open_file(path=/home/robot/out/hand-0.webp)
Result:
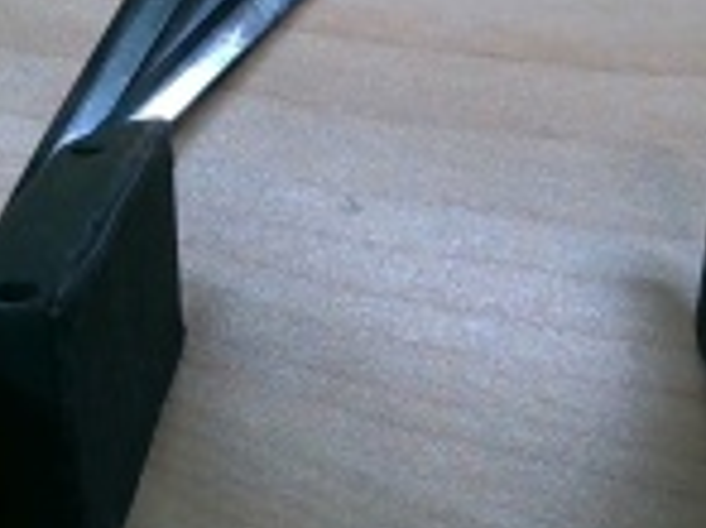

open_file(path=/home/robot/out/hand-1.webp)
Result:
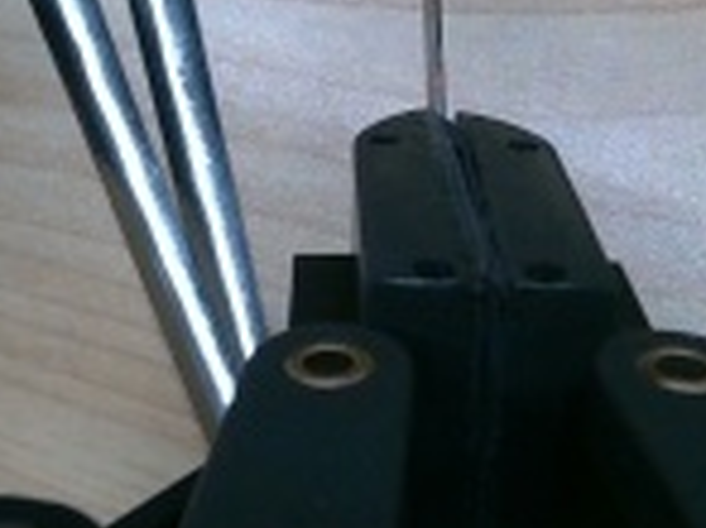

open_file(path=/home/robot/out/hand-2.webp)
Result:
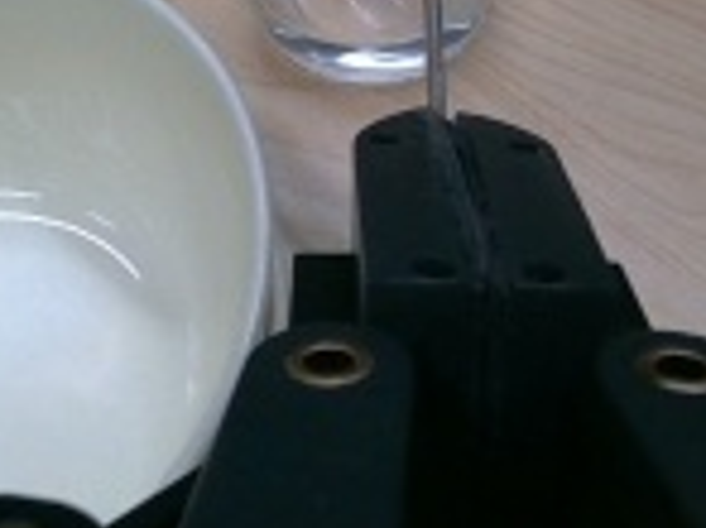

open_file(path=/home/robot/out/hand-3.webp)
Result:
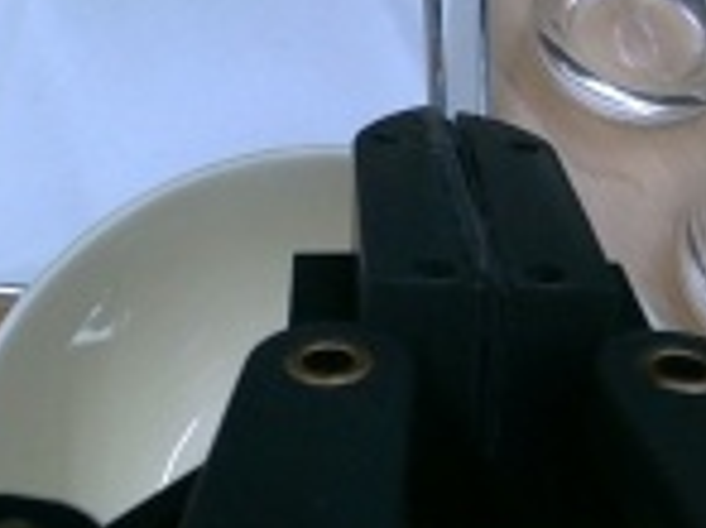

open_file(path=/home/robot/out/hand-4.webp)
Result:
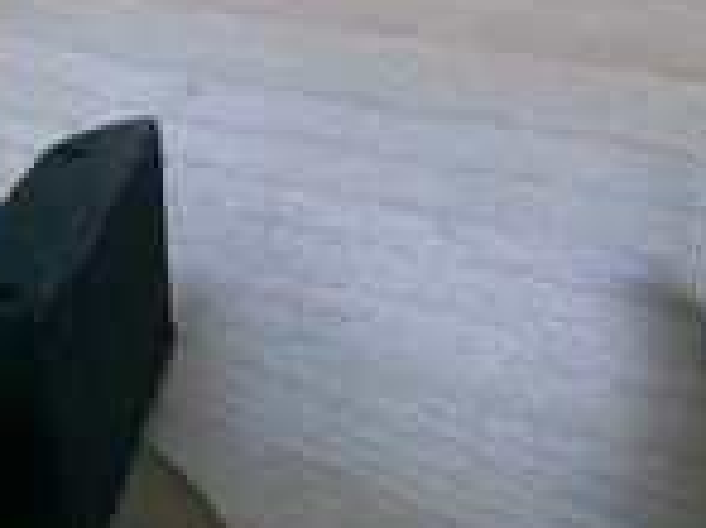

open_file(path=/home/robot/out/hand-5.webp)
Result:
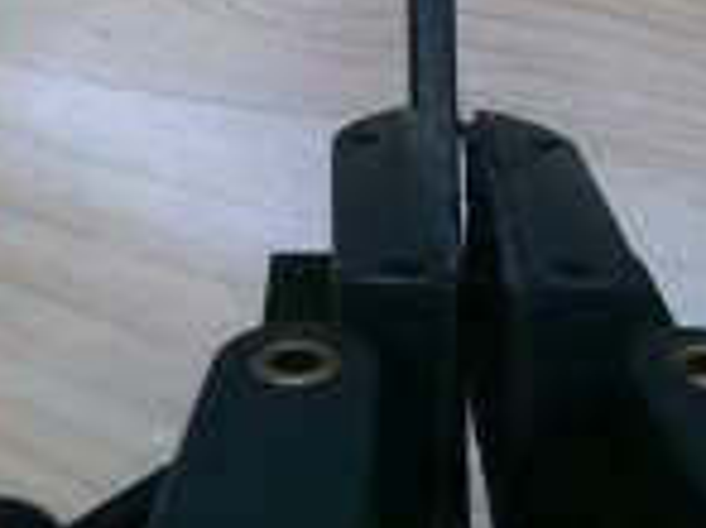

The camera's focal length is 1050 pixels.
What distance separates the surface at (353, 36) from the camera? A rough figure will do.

160 mm

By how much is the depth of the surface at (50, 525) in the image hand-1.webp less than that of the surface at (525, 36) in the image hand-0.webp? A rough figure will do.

60 mm

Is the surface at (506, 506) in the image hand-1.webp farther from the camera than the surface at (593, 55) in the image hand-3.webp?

no

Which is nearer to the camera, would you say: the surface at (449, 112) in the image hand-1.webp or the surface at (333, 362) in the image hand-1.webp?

the surface at (333, 362) in the image hand-1.webp

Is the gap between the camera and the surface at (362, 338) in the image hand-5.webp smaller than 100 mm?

yes

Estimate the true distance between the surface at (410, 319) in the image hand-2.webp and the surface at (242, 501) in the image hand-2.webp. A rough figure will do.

27 mm

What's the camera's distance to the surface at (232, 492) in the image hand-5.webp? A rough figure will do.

61 mm

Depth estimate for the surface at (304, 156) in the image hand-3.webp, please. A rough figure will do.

183 mm

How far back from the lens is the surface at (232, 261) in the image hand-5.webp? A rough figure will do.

146 mm

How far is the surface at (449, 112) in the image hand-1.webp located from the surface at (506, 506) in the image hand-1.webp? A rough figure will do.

69 mm

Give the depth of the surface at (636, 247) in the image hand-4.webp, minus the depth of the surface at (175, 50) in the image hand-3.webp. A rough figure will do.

-181 mm

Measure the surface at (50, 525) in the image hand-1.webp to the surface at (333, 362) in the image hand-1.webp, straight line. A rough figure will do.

24 mm

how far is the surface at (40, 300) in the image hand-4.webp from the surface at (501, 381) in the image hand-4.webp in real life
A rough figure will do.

54 mm

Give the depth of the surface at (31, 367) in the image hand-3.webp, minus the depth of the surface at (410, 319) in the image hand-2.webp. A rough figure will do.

91 mm

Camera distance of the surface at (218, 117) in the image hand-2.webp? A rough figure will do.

159 mm

